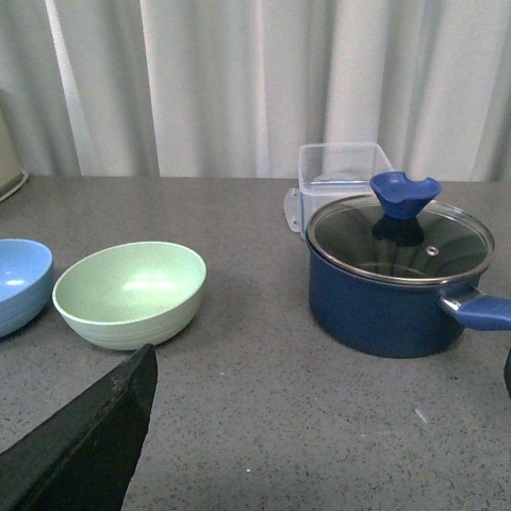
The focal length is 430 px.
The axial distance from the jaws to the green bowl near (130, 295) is 282 millimeters.
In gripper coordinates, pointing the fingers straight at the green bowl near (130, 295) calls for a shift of 171 millimeters left and 179 millimeters down.
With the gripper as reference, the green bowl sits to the left.
